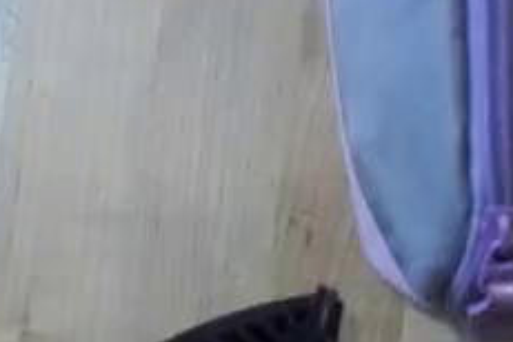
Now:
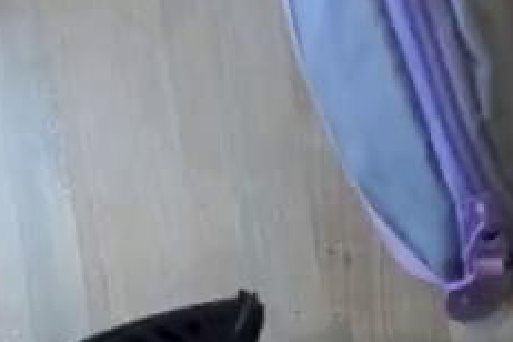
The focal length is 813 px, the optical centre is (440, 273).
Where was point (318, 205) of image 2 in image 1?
[295, 165]
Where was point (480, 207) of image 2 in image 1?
[503, 221]
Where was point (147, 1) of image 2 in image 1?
out of view
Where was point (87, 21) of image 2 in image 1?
out of view
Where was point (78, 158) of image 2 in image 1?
[29, 30]
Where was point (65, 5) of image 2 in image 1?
out of view
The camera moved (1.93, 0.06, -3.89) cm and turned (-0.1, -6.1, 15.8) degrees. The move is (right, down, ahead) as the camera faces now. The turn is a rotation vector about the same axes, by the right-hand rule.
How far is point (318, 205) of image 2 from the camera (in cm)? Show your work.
In image 1: (295, 165)
Lens distortion: small
With the camera's turn undone = (295, 165) rotated by (0.1, 6.1, -15.8) degrees = (358, 196)
Shift in x = 358 − 318 = 40 px
Pixels from centre = 358 − 440 = -82 px
Depth = (focal length × move right − pixels from centre × move ahead) ÷ shift = (813 × 1.93 − (-82) × (-3.89)) ÷ 40 = (1569.09 − 318.98) ÷ 40 = 1250.11 ÷ 40 = 31.3 cm
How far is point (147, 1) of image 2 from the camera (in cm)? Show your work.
In image 1: out of view, so can't triangulate
Depth by eye ≈ 32.0 cm
